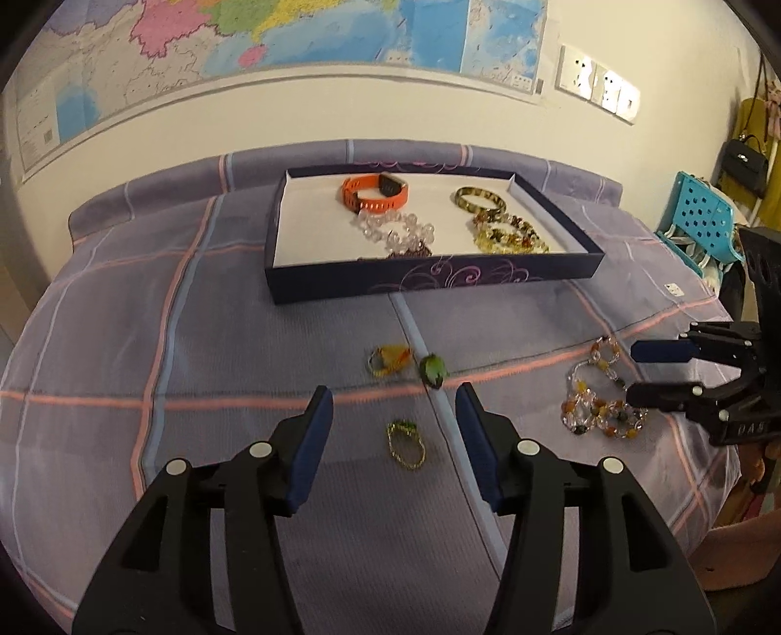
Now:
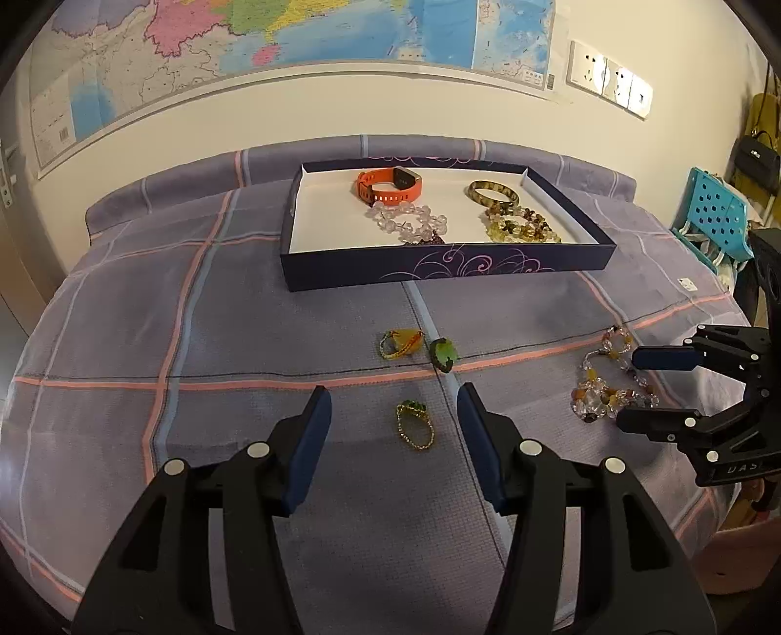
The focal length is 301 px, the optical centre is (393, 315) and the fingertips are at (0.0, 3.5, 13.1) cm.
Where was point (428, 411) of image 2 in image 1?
[419, 429]
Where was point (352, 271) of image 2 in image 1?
[338, 283]
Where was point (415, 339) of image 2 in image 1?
[403, 356]
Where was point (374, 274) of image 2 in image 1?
[361, 287]
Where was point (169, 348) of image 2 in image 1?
[153, 363]
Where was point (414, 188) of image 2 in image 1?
[400, 195]
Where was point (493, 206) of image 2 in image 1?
[480, 214]
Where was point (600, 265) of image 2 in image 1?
[588, 273]
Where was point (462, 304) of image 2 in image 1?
[450, 316]
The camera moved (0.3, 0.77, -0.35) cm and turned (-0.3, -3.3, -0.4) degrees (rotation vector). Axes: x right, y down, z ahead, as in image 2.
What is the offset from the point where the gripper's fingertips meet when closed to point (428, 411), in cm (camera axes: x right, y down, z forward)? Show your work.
Match in image 1: (419, 429)
Lens distortion: too large to triangulate
Depth ≈ 14.7 cm
Right of the camera ≈ 1.8 cm
Down from the camera ≈ 4.9 cm
Offset = (right, down, depth) − fingertips = (1.8, 4.9, 14.7) − (0.0, 3.5, 13.1) = (1.8, 1.4, 1.6) cm
Between the fingers? maybe
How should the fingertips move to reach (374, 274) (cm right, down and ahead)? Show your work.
Match in image 1: (361, 287)
Lens distortion: small
With the camera's turn undone = (361, 287) rotated by (0.3, 3.3, 0.4) degrees = (379, 285)
Disparity in y = 285 − 274 = 11 px
Pixels from centre = 285 − 315 = -30 px
Depth = (focal length × move down − pixels from centre × move ahead) ÷ disparity = (301 × 0.77 − (-30) × (-0.35)) ÷ 11 = (231.77 − 10.5) ÷ 11 = 221.27 ÷ 11 = 20.1 cm
Right of the camera = (x − centre x) × depth ÷ focal length = (374 − 393) × 20.1 ÷ 301 = -1.3 cm
Down from the camera = (y − centre y) × depth ÷ focal length = (274 − 315) × 20.1 ÷ 301 = -2.7 cm
Offset = (right, down, depth) − fingertips = (-1.3, -2.7, 20.1) − (0.0, 3.5, 13.1) = (-1.3, -6.2, 7.0) cm
Between the fingers? no
